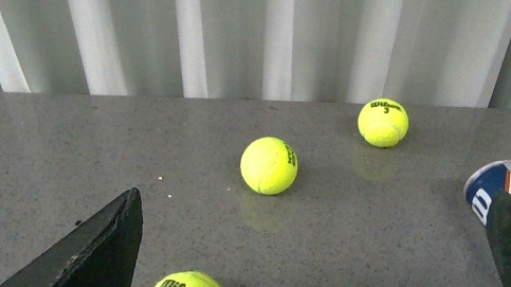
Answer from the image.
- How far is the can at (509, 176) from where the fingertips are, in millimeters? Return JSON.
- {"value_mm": 396}
